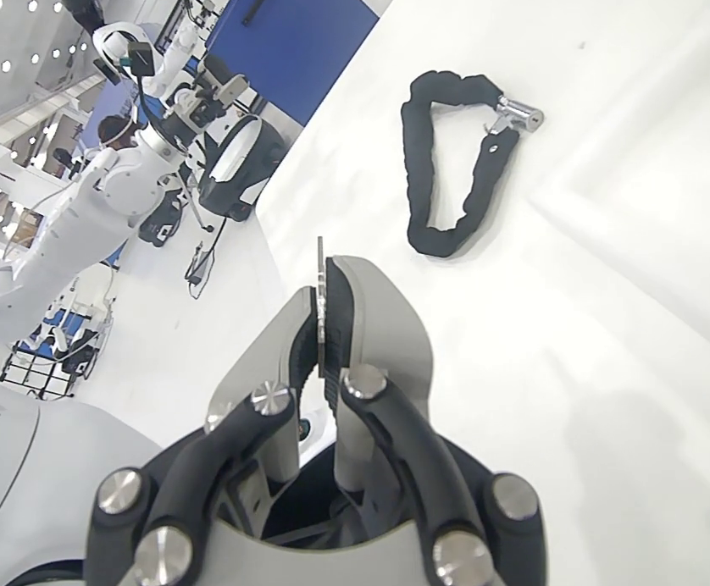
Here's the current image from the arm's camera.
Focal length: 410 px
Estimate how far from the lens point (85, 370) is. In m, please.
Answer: Approximately 3.859 meters.
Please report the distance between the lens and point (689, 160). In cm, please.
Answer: Approximately 27.4 centimeters.
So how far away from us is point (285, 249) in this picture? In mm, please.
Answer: Approximately 607 millimeters.
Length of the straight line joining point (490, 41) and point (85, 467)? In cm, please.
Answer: Approximately 63.6 centimeters.
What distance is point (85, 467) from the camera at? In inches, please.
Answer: Approximately 14.4 inches.
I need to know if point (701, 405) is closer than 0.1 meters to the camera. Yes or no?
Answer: No.
